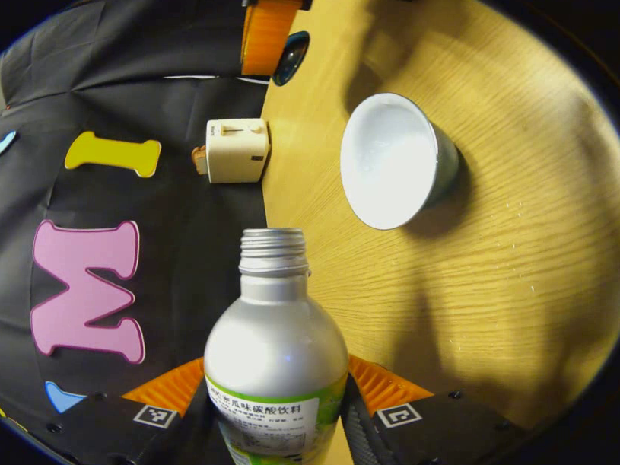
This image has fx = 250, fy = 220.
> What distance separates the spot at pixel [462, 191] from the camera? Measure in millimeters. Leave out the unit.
93
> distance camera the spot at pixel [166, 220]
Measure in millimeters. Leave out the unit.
431
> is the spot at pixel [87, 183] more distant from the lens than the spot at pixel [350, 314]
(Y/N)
Y
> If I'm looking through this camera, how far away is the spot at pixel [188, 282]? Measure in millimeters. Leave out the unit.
399
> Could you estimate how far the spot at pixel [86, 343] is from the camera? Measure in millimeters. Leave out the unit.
228
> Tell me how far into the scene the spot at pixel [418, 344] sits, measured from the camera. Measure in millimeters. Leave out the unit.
122
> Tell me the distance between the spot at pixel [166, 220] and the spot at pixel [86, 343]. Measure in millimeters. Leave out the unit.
321
